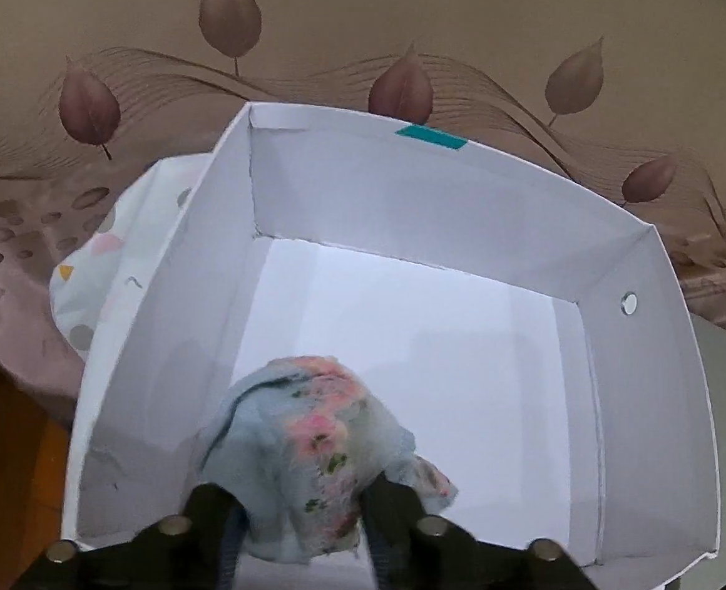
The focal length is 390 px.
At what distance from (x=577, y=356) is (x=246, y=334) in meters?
0.253

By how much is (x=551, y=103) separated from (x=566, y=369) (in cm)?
23.2

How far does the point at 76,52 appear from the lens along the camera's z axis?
0.210m

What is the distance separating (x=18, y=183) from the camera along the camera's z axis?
0.268 metres

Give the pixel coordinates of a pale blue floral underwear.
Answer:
(309,418)

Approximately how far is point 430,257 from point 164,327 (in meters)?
0.199

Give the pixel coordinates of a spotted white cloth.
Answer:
[109,268]

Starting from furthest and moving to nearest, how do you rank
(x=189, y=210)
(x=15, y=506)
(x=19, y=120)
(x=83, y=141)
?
(x=15, y=506) > (x=83, y=141) > (x=19, y=120) > (x=189, y=210)

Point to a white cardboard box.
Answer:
(641, 356)

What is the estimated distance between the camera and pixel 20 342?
36.7 cm

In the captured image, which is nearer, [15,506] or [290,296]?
[290,296]

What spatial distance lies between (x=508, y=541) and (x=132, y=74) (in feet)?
1.513

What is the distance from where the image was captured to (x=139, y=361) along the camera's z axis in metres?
0.114

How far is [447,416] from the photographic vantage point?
231 millimetres

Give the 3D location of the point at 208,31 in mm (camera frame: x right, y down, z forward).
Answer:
(-111, -219, 241)

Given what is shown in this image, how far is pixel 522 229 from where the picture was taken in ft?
0.821

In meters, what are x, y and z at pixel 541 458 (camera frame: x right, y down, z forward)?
(0.127, 0.106, 0.228)

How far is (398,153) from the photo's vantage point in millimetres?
217

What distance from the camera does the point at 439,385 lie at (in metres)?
0.241

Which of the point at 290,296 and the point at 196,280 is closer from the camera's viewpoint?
the point at 196,280
